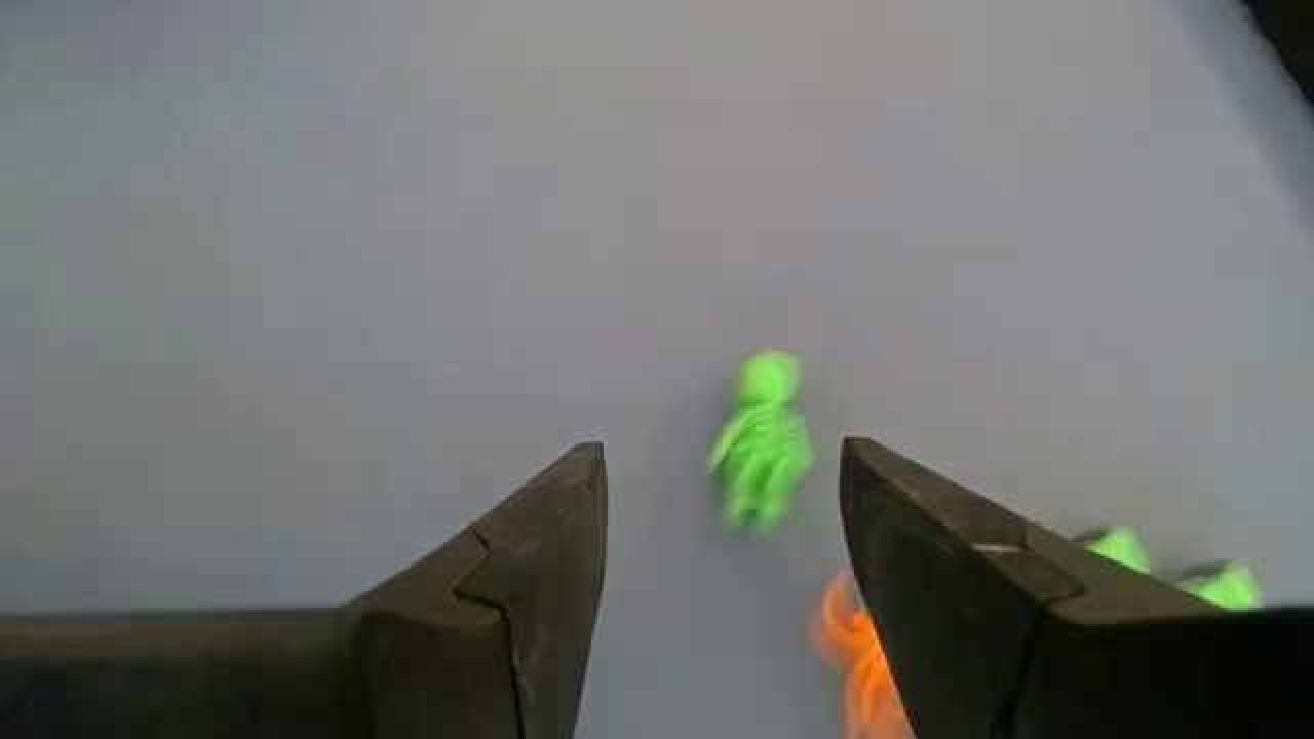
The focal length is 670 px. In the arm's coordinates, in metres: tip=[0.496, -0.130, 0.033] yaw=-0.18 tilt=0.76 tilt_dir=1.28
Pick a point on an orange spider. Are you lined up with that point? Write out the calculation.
Orange spider: at (842, 629)
Spot straight below the gripper: (689, 515)
Error right in the picture ≈ 0.032 m
Error up in the picture ≈ -0.023 m
Picture right, in the arm's axes = (cos(yaw), sin(yaw)) = (cos(-0.18), sin(-0.18)) = (0.984, -0.179)
Picture up, in the arm's axes = (-sin(yaw), cos(yaw)) = (0.179, 0.984)
Move = error right × picture right + error up × picture up = 0.032 × (0.984, -0.179) + (-0.023) × (0.179, 0.984) = (0.027, -0.028) m
New position = tip + move = (0.496, -0.130) + (0.027, -0.028) = (0.523, -0.158) m
Distance to move = √(0.027² + (-0.028)²) = 0.039 m
Lined up (within 0.02 m)? 0.039 ≥ 0.02, so no
